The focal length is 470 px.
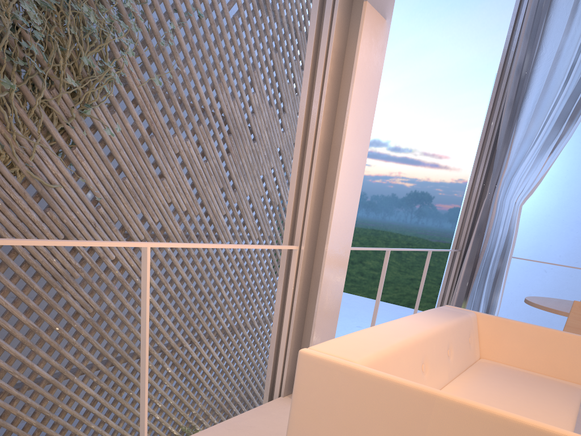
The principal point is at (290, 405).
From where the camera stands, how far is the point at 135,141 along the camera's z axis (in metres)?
2.54

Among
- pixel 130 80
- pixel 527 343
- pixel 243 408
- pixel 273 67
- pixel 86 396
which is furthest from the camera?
pixel 243 408

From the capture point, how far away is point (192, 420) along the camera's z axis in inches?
151

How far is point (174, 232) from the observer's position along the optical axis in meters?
3.01

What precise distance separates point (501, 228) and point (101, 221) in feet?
7.44

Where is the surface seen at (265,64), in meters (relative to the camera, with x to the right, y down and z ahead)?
(-0.18, -2.49, 3.41)

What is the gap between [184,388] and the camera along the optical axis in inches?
142

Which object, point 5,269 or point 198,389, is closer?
point 5,269

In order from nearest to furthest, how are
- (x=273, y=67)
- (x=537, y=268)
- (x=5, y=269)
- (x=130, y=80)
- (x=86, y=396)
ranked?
(x=5, y=269) < (x=130, y=80) < (x=86, y=396) < (x=273, y=67) < (x=537, y=268)

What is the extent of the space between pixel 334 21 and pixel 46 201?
1628 mm

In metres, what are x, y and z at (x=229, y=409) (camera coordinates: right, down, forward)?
(-0.58, 0.03, 4.44)

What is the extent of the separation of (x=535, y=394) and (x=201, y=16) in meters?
2.87

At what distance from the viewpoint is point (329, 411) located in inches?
34.8

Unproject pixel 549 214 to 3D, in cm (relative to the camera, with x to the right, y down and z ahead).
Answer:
(430, -318, 775)

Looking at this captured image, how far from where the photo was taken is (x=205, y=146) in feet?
9.91

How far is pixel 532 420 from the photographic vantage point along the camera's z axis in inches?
27.7

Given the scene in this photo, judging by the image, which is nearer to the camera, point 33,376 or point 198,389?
point 33,376

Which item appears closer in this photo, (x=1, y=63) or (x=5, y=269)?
(x=1, y=63)

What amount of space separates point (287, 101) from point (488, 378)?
3.36 metres

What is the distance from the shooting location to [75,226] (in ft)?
7.81

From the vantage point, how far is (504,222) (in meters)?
2.74

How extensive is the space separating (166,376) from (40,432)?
1.04m

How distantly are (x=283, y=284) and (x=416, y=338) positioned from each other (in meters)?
0.53
